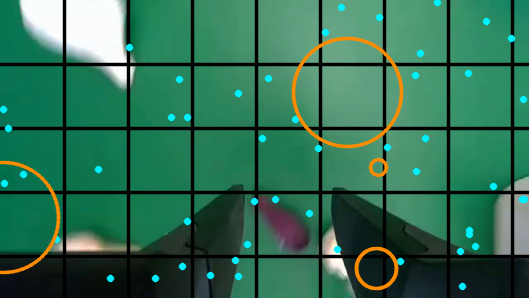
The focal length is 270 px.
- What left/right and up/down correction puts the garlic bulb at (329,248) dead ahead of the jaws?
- That's 37 millimetres right and 81 millimetres down.
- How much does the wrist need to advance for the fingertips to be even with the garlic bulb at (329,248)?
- Still 62 millimetres.
